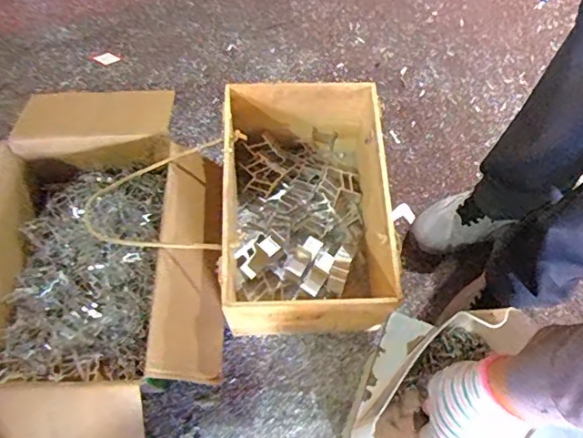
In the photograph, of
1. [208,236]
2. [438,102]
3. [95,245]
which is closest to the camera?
[208,236]

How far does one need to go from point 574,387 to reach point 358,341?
0.574 meters

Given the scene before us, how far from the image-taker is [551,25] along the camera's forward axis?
1.188m

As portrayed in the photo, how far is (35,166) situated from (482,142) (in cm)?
84.5

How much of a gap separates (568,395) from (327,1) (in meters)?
1.072

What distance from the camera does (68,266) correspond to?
2.896 feet

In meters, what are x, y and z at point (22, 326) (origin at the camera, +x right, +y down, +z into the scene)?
(-0.426, 0.169, 0.843)

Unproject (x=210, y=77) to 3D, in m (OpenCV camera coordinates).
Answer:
(-0.172, -0.301, 1.113)

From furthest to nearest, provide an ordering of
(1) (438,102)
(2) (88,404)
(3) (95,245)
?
(1) (438,102), (3) (95,245), (2) (88,404)

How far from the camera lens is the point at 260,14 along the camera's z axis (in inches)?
46.70

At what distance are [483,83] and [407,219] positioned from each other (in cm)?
38.4

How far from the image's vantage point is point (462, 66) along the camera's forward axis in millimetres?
1140

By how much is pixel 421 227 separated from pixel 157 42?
0.692 meters

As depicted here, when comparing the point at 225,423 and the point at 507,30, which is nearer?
the point at 225,423

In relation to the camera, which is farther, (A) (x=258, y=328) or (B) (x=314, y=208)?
(B) (x=314, y=208)

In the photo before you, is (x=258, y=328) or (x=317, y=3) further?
(x=317, y=3)

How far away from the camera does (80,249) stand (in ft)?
2.909

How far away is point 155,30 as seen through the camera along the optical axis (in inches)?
45.39

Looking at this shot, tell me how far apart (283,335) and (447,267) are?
0.320m

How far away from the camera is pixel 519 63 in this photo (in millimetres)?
1145

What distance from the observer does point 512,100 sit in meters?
1.106

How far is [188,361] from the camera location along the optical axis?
2.487 feet

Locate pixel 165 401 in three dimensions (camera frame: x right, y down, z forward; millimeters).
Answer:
(-200, 288, 842)
